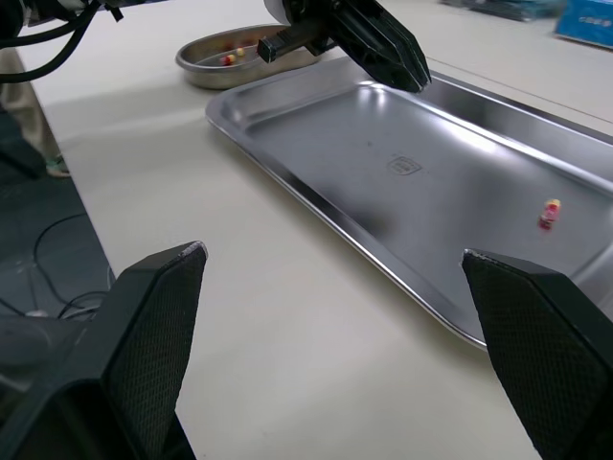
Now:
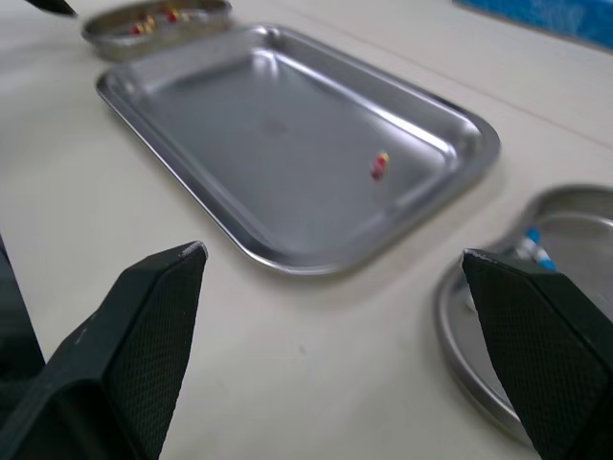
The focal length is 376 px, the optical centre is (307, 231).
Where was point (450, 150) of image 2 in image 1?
out of view
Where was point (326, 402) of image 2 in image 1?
out of view
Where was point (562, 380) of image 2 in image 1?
on the gripper
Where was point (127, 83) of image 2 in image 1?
[235, 110]
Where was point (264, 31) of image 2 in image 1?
hidden
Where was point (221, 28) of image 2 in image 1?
[318, 59]
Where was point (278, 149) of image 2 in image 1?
[418, 189]
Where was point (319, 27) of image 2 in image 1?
hidden
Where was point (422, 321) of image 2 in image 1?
out of view
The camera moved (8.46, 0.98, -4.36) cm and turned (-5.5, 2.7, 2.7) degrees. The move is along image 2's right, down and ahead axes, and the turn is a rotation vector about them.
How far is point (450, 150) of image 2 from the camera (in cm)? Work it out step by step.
Match in image 1: out of view, so can't triangulate
Depth ≈ 29.1 cm
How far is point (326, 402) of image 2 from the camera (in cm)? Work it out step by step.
Match in image 1: out of view, so can't triangulate
Depth ≈ 16.6 cm
